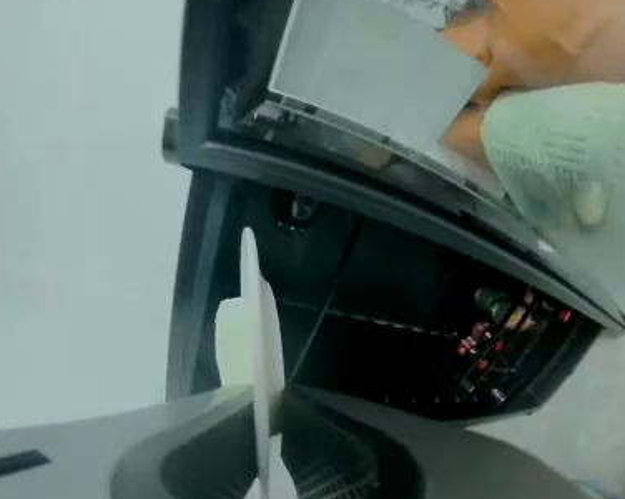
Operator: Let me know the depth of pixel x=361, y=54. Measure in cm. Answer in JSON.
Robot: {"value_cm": 11.2}
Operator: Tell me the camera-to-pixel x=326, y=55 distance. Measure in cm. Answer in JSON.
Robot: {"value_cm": 11.0}
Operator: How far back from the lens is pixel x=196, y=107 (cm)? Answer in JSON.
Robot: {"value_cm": 10.1}
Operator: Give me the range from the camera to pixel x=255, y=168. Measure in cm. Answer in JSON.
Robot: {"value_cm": 12.9}
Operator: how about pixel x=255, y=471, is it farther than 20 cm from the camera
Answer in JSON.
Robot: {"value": false}
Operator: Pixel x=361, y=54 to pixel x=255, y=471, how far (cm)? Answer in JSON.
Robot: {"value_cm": 20.5}
